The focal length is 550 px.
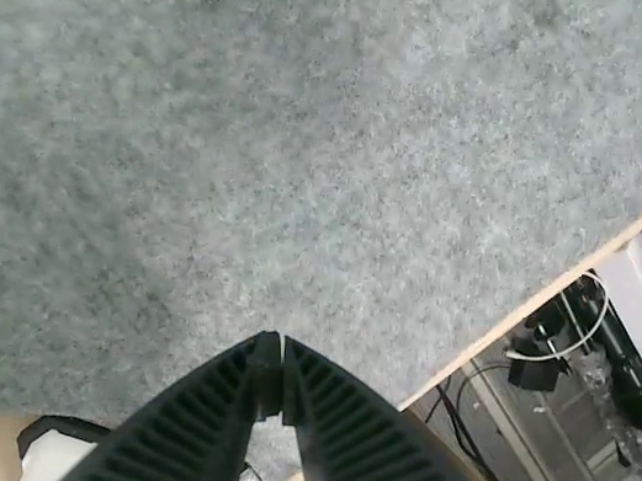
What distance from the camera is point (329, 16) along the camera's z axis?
211mm

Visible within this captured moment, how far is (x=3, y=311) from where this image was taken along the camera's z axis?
0.195 meters

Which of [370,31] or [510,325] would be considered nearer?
[370,31]

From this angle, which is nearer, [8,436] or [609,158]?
[8,436]

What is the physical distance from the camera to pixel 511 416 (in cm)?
103.2

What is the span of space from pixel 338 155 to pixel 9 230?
0.121m

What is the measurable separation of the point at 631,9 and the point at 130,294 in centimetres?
23.7

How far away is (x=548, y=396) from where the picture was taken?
3.416 feet

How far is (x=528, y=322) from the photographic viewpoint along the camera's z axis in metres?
0.963

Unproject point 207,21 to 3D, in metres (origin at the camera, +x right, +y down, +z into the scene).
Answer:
(-0.040, -0.078, 0.201)

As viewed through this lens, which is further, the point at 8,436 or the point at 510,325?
the point at 510,325

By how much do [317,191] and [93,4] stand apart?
0.101 m

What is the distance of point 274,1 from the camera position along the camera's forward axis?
0.675ft

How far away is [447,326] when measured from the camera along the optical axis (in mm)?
240

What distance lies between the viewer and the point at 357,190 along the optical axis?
222mm

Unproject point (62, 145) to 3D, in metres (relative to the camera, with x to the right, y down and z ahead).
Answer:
(-0.090, -0.033, 0.194)

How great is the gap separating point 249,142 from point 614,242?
16.9 centimetres
